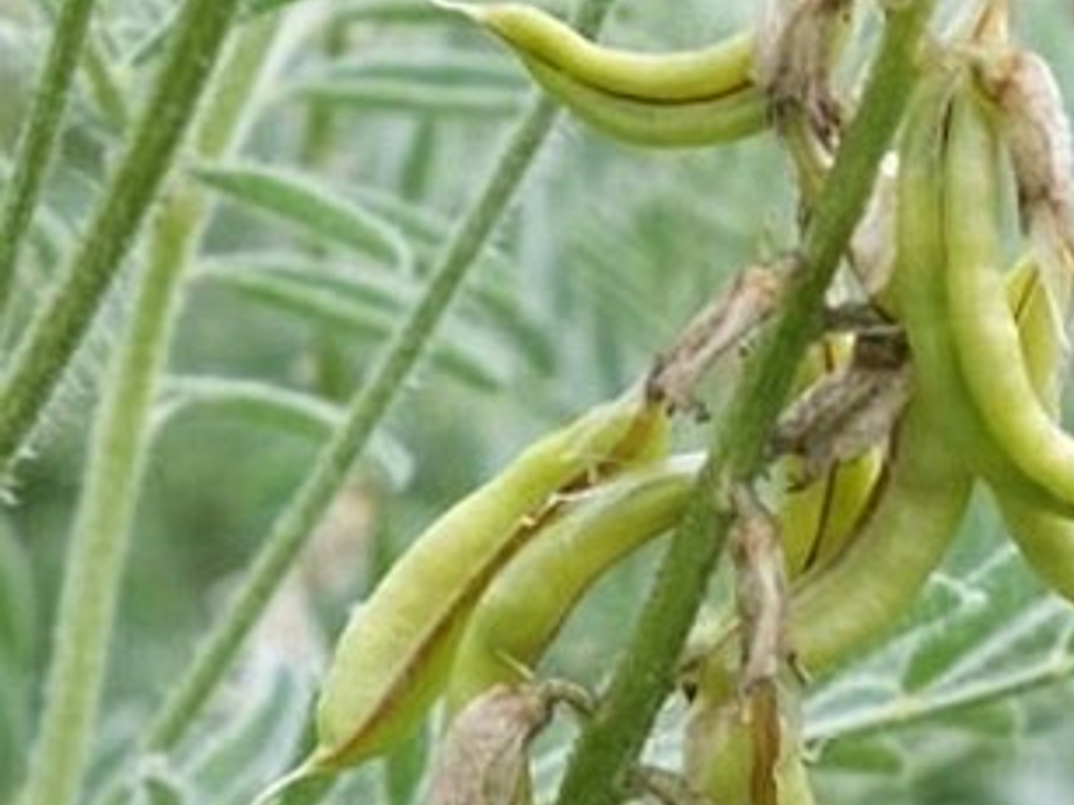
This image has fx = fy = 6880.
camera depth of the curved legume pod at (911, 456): 27.9 cm
